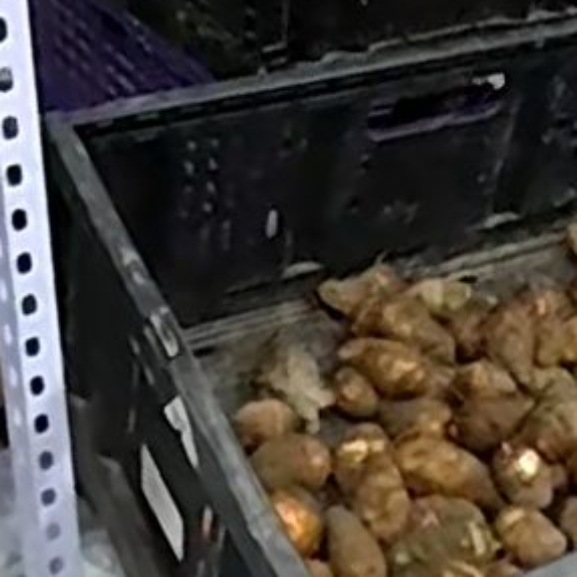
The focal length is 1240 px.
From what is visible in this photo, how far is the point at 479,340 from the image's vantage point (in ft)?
3.03

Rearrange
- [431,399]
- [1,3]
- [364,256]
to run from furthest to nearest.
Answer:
[364,256]
[431,399]
[1,3]

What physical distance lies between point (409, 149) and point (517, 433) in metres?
0.22

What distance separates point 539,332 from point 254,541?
1.312 feet

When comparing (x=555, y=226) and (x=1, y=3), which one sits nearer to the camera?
(x=1, y=3)

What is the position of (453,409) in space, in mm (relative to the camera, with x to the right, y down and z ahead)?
(113, 82, 876)

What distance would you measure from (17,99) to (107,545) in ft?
1.23

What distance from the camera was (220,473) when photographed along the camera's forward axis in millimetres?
592

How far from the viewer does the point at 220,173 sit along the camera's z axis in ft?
2.77

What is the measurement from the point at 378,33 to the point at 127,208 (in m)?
0.35

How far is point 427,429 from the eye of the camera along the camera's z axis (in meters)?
0.86

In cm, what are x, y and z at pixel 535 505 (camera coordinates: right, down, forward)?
(15.9, 13.8, 82.9)

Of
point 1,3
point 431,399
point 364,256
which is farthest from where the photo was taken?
point 364,256

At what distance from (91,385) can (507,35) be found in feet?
1.24

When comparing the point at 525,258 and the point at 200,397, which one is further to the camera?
the point at 525,258

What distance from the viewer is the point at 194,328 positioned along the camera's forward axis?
0.95 m

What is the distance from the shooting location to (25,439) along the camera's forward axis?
0.66 meters

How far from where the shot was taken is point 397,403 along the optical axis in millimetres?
878

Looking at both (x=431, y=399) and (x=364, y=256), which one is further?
(x=364, y=256)

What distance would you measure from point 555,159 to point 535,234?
7.6 centimetres

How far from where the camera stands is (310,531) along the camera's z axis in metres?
0.79

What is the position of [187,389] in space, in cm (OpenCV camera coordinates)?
(-4.8, 4.8, 60.8)

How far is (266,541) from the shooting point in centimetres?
56.3
